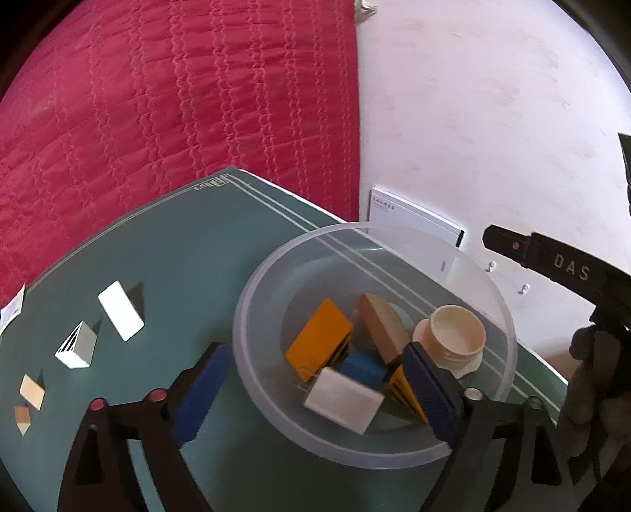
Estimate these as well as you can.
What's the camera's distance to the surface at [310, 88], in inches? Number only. 22
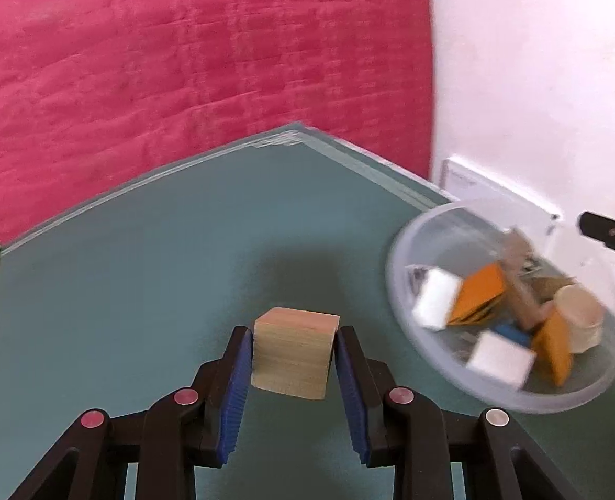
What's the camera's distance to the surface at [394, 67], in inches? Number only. 28
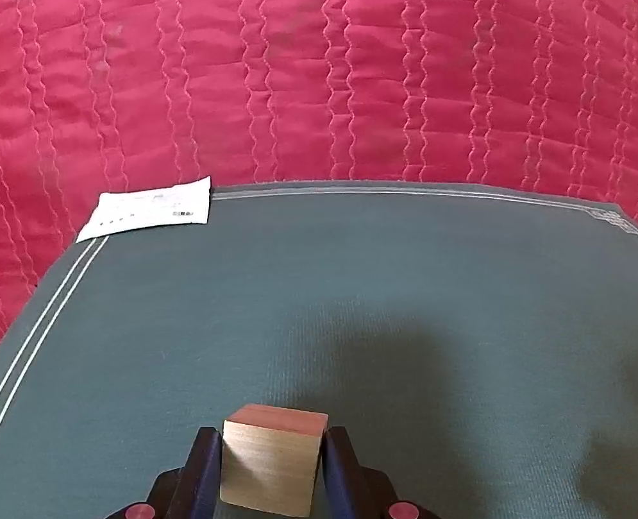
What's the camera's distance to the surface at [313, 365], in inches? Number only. 9
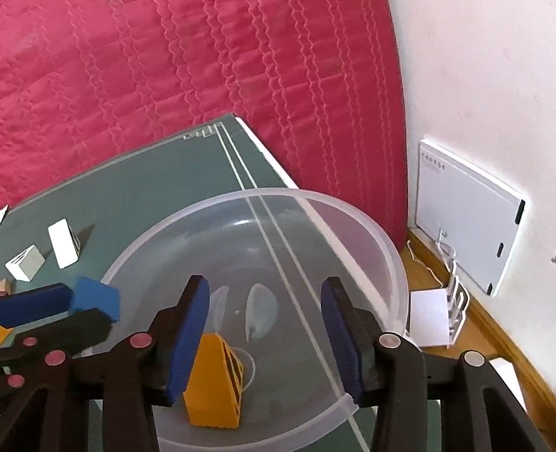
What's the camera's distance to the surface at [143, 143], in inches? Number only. 25
